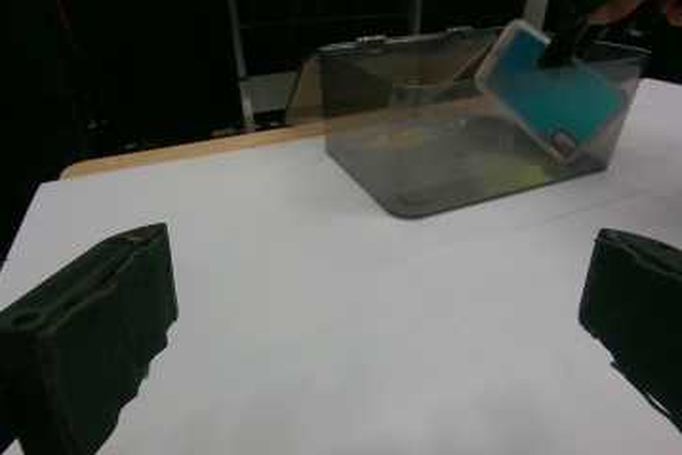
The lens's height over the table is 170 mm.
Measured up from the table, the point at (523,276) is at 0 mm.
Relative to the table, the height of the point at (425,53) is 81 mm.
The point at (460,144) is 55 mm above the table.
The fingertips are 101 mm off the table.
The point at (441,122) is 74 mm above the table.
